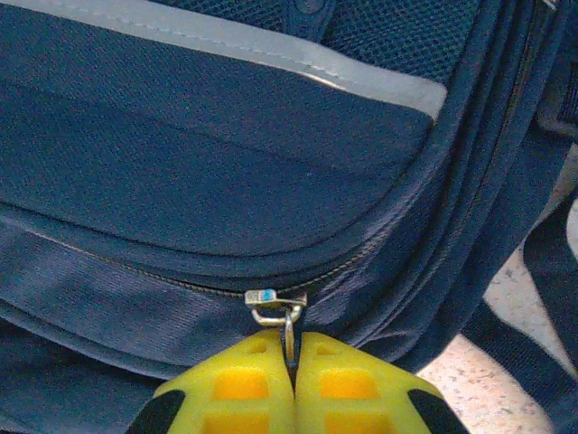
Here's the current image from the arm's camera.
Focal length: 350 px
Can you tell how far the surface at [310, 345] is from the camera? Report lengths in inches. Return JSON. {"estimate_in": 3.2}
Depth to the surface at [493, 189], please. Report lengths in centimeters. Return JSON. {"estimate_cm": 10.0}
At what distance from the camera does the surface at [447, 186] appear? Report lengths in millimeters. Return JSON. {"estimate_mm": 95}
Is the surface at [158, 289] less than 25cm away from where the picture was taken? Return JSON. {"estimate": true}
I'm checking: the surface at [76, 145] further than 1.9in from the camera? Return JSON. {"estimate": true}
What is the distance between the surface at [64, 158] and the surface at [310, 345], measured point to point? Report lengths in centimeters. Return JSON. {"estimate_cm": 7.6}
